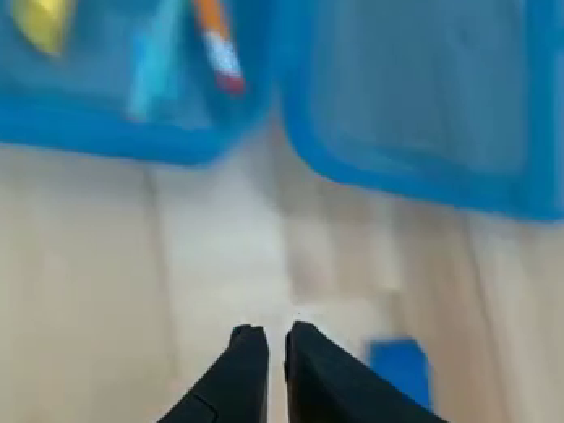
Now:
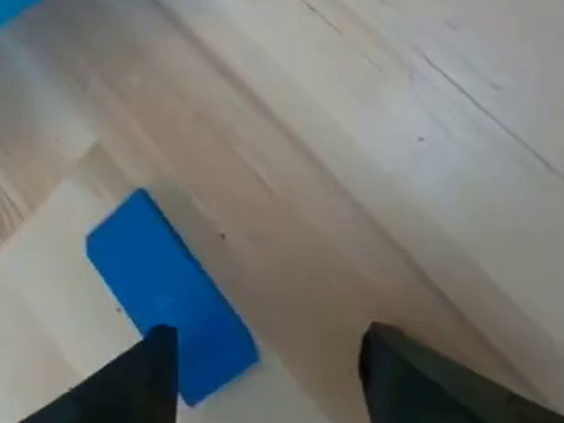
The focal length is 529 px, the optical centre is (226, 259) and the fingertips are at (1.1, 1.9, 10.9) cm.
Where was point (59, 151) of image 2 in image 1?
[372, 277]
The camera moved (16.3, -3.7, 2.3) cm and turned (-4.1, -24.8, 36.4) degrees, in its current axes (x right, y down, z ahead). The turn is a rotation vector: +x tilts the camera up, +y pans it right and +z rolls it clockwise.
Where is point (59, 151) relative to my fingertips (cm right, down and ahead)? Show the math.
Match in image 1: (372, 277)
Lens distortion: small
With the camera's turn undone = (372, 277) rotated by (4.1, 24.8, -36.4) degrees = (619, 44)
Shift in x = 619 - 59 = 560 px
Pixels from centre = 619 - 226 = 393 px
Depth = (focal length × move right - pixels from centre × move ahead) / shift = (529 × 16.3 - 393 × 2.3) / 560 = (8622.7 - 903.9) / 560 = 7718.8 / 560 = 13.8 cm
Right of the camera = (x - centre x) × depth / focal length = (59 - 226) × 13.8 / 529 = -4.4 cm
Down from the camera = (y - centre y) × depth / focal length = (151 - 259) × 13.8 / 529 = -2.8 cm
From the fingertips = (right, down, depth) - fingertips = (-4.4, -2.8, 13.8) - (1.1, 1.9, 10.9) = (-5.5, -4.7, 2.9) cm
Between the fingers? no
